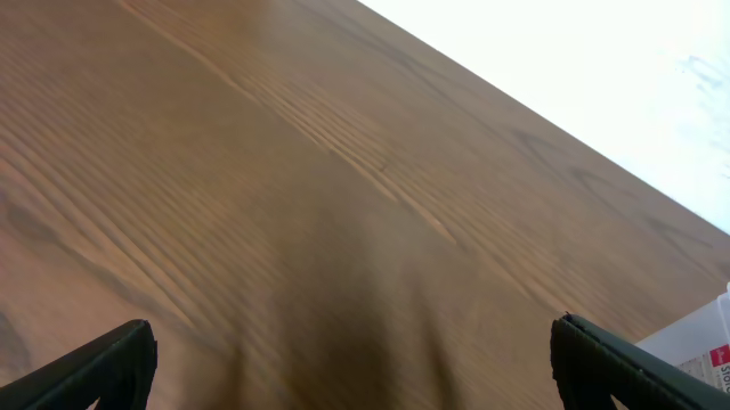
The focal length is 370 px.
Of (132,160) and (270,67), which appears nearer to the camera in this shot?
(132,160)

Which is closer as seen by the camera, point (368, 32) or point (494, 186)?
point (494, 186)

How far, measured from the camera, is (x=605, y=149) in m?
0.536

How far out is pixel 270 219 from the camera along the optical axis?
0.880 feet

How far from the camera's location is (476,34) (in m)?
0.549

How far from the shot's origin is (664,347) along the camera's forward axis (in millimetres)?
264

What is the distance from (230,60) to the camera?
378mm

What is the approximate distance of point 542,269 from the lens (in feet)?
1.099

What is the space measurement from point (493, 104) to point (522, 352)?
36.9 cm

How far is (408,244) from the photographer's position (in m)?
0.299

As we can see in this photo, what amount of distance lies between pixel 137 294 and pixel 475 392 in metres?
0.212

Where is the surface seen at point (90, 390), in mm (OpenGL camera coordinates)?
(-51, -34, -67)

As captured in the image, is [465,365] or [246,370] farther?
[465,365]

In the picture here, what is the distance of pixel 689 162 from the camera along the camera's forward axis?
488 mm

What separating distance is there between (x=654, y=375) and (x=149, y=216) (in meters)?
0.259

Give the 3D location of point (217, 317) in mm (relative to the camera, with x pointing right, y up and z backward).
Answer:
(-87, -64, -212)

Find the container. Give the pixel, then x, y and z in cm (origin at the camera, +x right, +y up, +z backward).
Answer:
(697, 339), at (21.6, -8.8, -24.0)

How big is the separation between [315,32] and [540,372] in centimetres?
45.5
